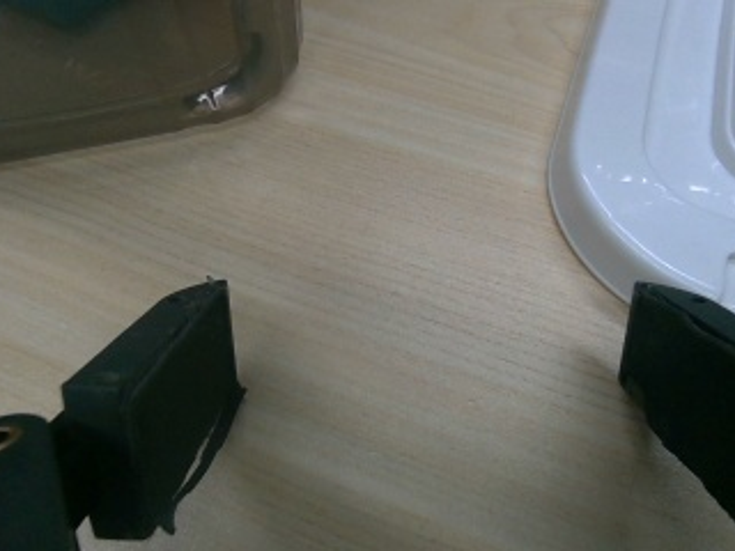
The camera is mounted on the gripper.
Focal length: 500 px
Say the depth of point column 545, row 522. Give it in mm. 90 mm
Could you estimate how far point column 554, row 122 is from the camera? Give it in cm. 13.7 cm
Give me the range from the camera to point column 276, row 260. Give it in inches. 4.7 in
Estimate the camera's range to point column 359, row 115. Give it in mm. 140 mm
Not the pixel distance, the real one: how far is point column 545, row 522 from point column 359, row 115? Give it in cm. 10.9 cm
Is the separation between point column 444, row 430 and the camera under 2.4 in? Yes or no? no
